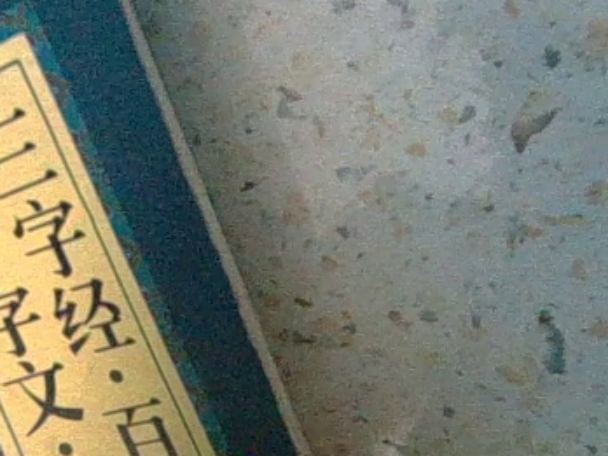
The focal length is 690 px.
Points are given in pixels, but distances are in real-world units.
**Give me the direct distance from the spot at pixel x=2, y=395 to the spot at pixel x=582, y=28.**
8.2 centimeters.

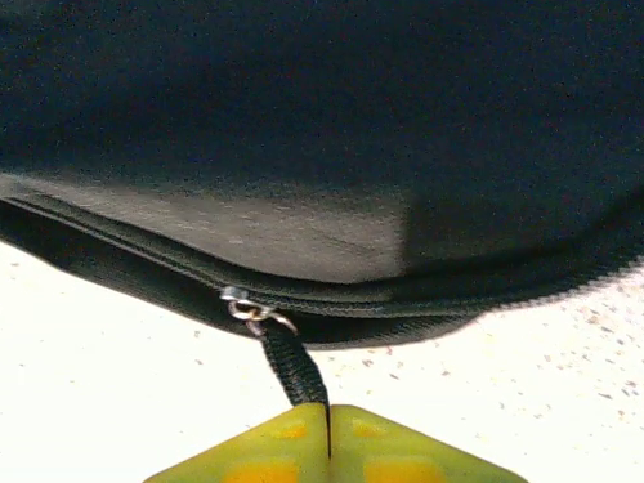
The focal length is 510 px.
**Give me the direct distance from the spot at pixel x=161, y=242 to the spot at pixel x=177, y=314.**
8.6 centimeters.

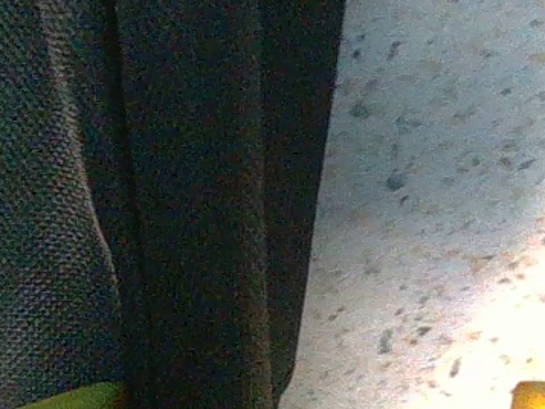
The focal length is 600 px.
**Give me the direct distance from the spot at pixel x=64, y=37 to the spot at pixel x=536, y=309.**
10.4 centimeters.

